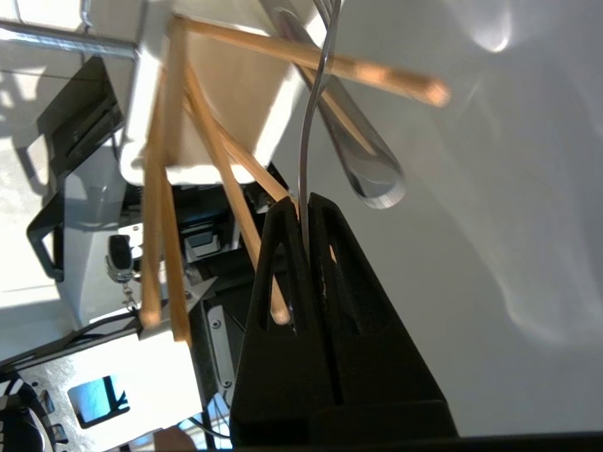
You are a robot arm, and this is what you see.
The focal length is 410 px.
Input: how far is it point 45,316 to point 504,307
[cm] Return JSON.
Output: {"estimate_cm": 125.3}
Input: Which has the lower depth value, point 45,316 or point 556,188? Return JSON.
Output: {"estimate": "point 556,188"}
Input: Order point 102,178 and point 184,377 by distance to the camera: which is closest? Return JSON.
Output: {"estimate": "point 184,377"}
